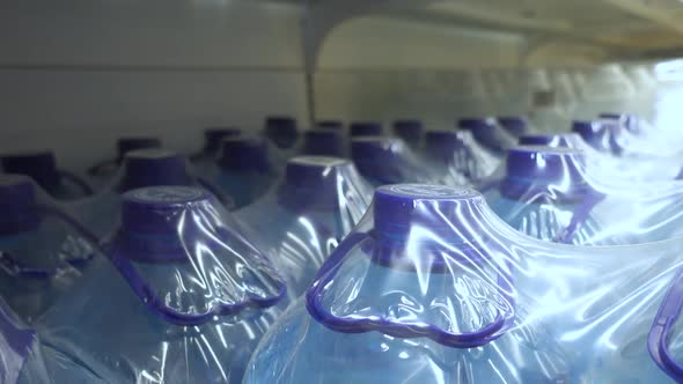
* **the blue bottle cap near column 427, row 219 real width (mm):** 49
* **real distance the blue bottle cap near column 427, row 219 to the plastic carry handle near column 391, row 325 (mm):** 50
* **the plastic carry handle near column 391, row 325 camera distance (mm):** 364
